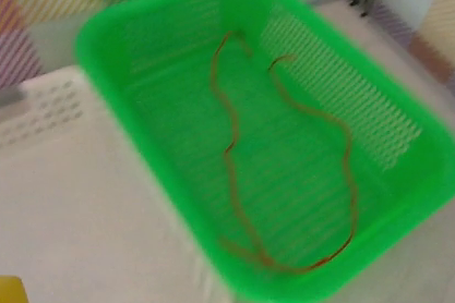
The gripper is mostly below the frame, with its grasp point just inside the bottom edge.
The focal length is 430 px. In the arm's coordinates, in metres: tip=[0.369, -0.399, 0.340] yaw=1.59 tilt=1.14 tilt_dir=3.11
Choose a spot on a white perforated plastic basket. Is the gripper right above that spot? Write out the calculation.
White perforated plastic basket: at (16, 201)
Going straight down, the gripper lands: below the picture
Gap right in the picture: about -0.196 m
Gap up in the picture: about 0.193 m
Picture right, in the arm's axes = (cos(yaw), sin(yaw)) = (cos(1.59), sin(1.59)) = (-0.019, 1.000)
Picture up, in the arm's axes = (-sin(yaw), cos(yaw)) = (-1.000, -0.019)
Move = gap right * picture right + gap up * picture up = -0.196 * (-0.019, 1.000) + 0.193 * (-1.000, -0.019) = (-0.189, -0.200) m
Target = tip + move = (0.369, -0.399) + (-0.189, -0.200) = (0.180, -0.599) m
Length of the move = sqrt((-0.189)^2 + (-0.200)^2) = 0.275 m
Lined up (within 0.02 m)? 0.275 >= 0.02, so no
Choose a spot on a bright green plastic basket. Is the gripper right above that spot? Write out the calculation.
Bright green plastic basket: at (398, 119)
Going straight down, the gripper lands: below the picture
Gap right in the picture: about 0.190 m
Gap up in the picture: about 0.261 m
Picture right, in the arm's axes = (cos(yaw), sin(yaw)) = (cos(1.59), sin(1.59)) = (-0.019, 1.000)
Picture up, in the arm's axes = (-sin(yaw), cos(yaw)) = (-1.000, -0.019)
Move = gap right * picture right + gap up * picture up = 0.190 * (-0.019, 1.000) + 0.261 * (-1.000, -0.019) = (-0.265, 0.185) m
Target = tip + move = (0.369, -0.399) + (-0.265, 0.185) = (0.104, -0.214) m
Length of the move = sqrt((-0.265)^2 + 0.185^2) = 0.323 m
Lined up (within 0.02 m)? 0.323 >= 0.02, so no
